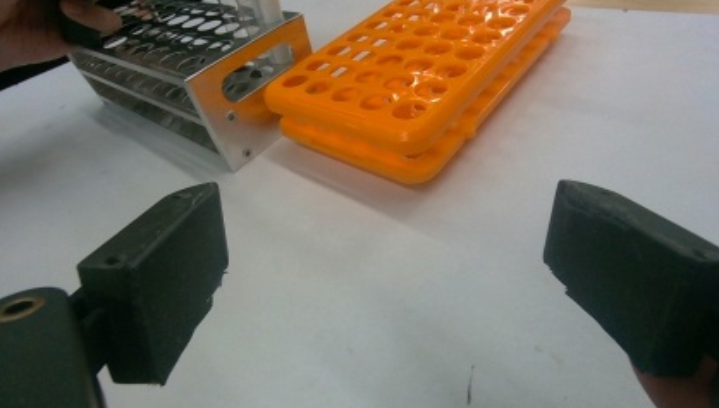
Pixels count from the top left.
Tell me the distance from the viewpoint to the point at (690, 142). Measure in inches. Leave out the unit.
8.3
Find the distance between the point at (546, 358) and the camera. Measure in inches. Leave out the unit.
5.7
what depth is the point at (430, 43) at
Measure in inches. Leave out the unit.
9.8
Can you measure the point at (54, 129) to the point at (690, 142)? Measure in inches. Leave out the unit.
20.7
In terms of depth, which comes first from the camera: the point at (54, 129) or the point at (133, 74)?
point at (133, 74)
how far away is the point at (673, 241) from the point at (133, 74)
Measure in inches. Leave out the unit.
13.9
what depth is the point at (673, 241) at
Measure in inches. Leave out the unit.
2.5
